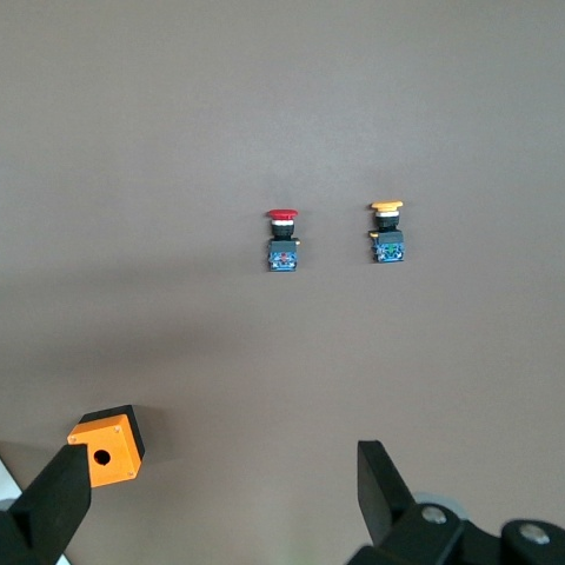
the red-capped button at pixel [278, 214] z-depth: 57 cm
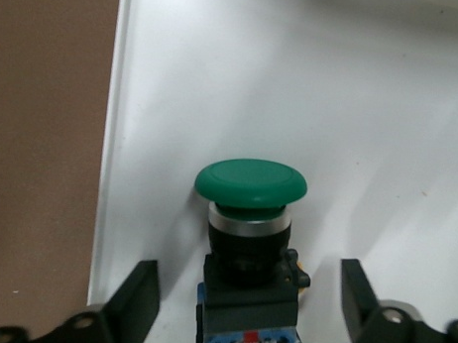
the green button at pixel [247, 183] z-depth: 13 cm
